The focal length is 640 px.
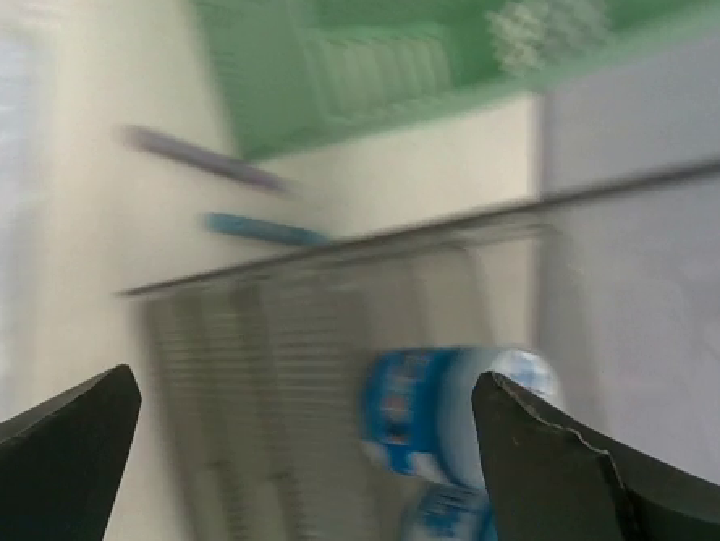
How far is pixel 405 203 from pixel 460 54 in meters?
0.144

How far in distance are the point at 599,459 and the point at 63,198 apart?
0.962 ft

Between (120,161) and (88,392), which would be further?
(120,161)

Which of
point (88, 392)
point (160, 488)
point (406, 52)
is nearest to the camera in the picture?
point (88, 392)

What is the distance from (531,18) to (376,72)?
140 millimetres

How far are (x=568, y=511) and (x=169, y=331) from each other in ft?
0.937

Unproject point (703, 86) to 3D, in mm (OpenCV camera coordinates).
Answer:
(305, -163, 588)

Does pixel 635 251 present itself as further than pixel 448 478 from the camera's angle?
Yes

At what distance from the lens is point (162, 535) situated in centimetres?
32.6

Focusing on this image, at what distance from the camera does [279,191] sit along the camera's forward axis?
0.407 meters

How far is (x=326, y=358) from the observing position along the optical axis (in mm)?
308

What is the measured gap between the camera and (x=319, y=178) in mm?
432

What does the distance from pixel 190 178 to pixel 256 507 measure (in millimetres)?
188

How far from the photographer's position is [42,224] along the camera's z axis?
0.997 feet

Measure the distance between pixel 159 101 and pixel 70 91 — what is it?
0.165 feet

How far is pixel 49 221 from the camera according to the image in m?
0.306

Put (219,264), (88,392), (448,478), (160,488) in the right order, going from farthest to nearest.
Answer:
(219,264) → (160,488) → (448,478) → (88,392)

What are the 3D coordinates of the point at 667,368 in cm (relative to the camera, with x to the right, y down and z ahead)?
(26.5, 8.5, 55.1)

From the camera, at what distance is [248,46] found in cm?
36.5

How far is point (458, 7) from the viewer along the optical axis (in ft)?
1.678

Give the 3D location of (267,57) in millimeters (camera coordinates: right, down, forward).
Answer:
(-52, -118, 359)

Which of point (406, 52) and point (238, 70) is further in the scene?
point (406, 52)

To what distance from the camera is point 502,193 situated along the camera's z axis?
0.579 m
